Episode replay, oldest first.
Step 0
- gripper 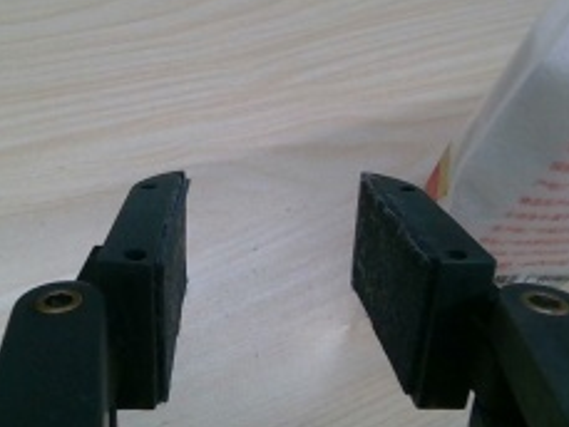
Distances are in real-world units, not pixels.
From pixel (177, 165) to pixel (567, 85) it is 13.7 cm.
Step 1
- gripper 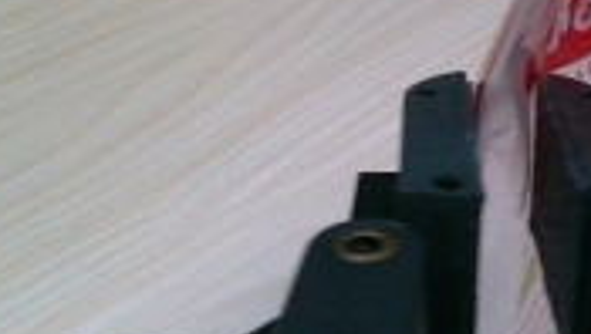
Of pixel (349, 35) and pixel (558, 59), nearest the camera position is pixel (558, 59).
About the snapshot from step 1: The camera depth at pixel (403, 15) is 35.6 cm.
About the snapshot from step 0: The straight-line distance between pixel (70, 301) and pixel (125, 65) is 17.9 cm.
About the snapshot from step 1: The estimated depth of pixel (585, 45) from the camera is 12.0 cm.
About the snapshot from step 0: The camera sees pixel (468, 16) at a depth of 31.2 cm.
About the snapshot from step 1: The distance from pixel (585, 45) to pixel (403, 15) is 24.1 cm.
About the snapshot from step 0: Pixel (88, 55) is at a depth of 22.9 cm.
